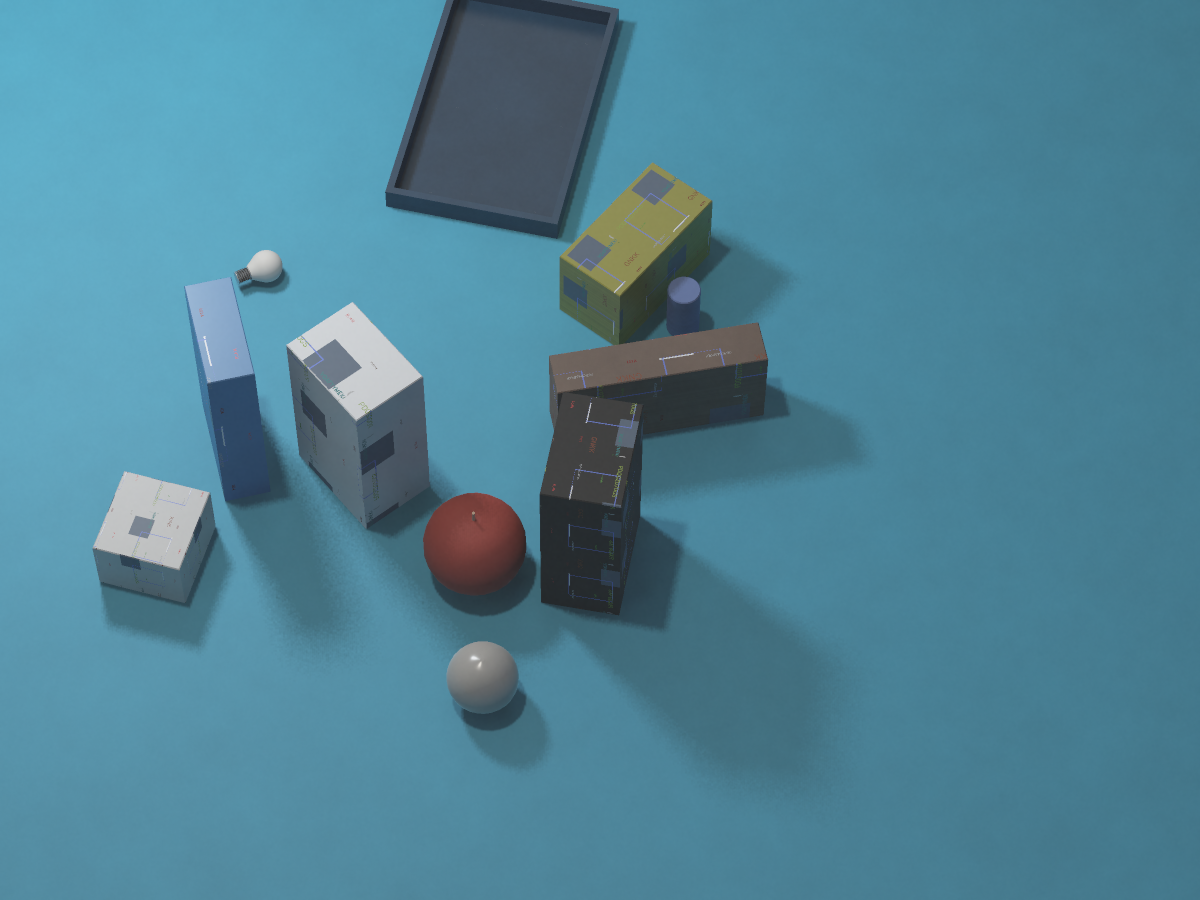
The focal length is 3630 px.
What distance separates the box at (590, 503) from the camera? Answer in m. -> Approximately 2.77 m
Determine whether the bulb at (261, 268) is located at a distance greater than 6 m from the camera. Write 1 for yes and 0 for no. -> 0
depth of the cylinder at (683, 306)
Answer in m. -> Approximately 3.00 m
Find the distance between pixel (161, 524) and the camera. Answer in m. -> Approximately 2.88 m
Could you tell me how far apart the cylinder at (683, 306) and pixel (161, 524) really are? Answer in m. -> Approximately 0.47 m
Find the depth of pixel (212, 194). Answer in m. -> Approximately 3.12 m
